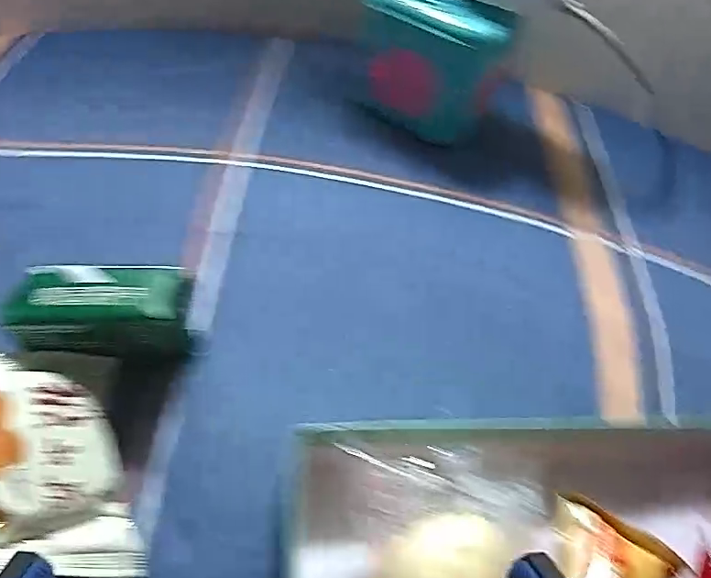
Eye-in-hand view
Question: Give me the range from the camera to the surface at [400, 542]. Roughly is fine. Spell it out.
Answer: One hundred fifty-five millimetres

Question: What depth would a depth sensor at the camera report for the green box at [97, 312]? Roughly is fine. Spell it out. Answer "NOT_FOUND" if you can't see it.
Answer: One hundred eighty-five millimetres

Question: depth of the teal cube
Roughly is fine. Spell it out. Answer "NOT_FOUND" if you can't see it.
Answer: Two hundred ninety-seven millimetres

